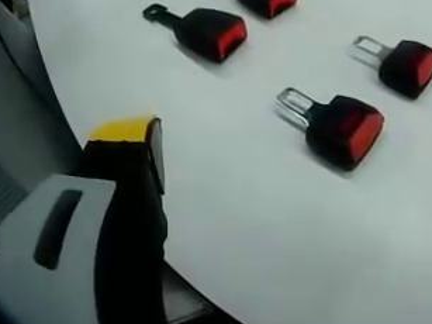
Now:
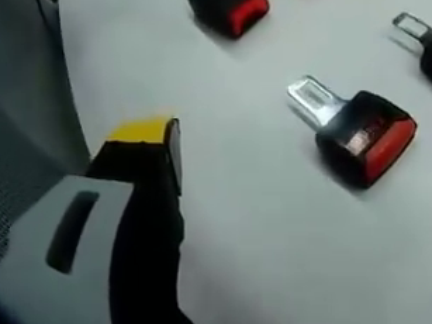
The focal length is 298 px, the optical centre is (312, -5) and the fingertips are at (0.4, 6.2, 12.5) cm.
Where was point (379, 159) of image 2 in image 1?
[359, 146]
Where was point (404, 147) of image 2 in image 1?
[376, 136]
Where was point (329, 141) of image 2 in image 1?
[317, 133]
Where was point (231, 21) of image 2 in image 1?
[217, 47]
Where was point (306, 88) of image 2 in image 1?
[289, 97]
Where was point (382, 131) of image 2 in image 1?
[359, 125]
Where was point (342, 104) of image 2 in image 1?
[322, 108]
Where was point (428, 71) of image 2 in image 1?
[386, 79]
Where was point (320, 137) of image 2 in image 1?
[309, 131]
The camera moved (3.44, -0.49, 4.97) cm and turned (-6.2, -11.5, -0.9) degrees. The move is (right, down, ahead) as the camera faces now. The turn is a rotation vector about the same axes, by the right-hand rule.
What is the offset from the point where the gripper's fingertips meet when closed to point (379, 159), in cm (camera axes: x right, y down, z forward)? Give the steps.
In image 1: (359, 146)
Lens distortion: too large to triangulate
Estimated depth ≈ 14.7 cm
Right of the camera ≈ 3.8 cm
Down from the camera ≈ 9.3 cm
From the fingertips = (right, down, depth) − fingertips = (3.8, 9.3, 14.7) − (0.4, 6.2, 12.5) = (3.4, 3.1, 2.2) cm
Would closing now pinch that exact spot? no
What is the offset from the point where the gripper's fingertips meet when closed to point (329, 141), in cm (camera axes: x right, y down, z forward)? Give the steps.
In image 1: (317, 133)
Lens distortion: large, but it has little effect on this depth
Corrected for the turn = (317, 133) rotated by (6.2, 11.5, 0.9) degrees = (374, 99)
Parallax in x = 374 − 329 = 45 px
Pixels from centre = 374 − 312 = 62 px
Depth = (focal length × move right − pixels from centre × move ahead) / parallax = (298 × 3.44 − 62 × 4.97) / 45 = (1025.12 − 308.14) / 45 = 716.98 / 45 = 15.9 cm
Right of the camera ≈ 1.0 cm
Down from the camera ≈ 8.5 cm
From the fingertips = (right, down, depth) − fingertips = (1.0, 8.5, 15.9) − (0.4, 6.2, 12.5) = (0.6, 2.3, 3.4) cm
Would closing now pinch that exact spot? no
